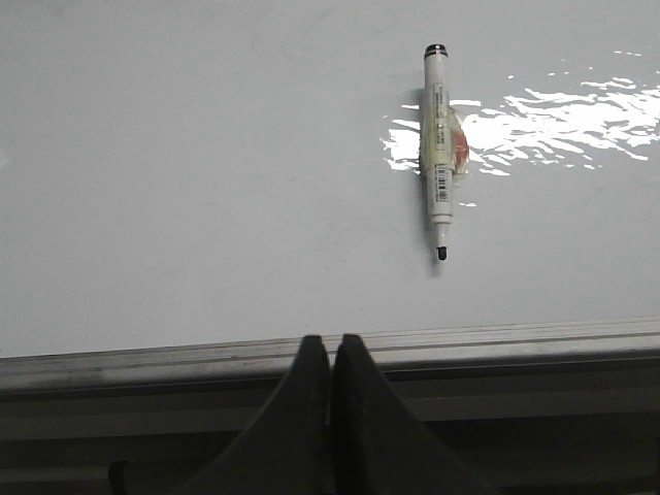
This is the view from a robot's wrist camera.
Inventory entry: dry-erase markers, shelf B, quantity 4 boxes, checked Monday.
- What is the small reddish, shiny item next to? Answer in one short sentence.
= It is next to the marker, partly hidden behind it.
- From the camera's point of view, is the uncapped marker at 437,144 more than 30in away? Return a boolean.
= false
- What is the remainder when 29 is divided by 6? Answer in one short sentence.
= The remainder is 5.
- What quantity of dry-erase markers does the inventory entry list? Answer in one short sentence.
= The entry lists 4 boxes of dry-erase markers.
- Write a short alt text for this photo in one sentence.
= A marker with a black tip rests on a pale, glossy surface in front of a dark gripper.
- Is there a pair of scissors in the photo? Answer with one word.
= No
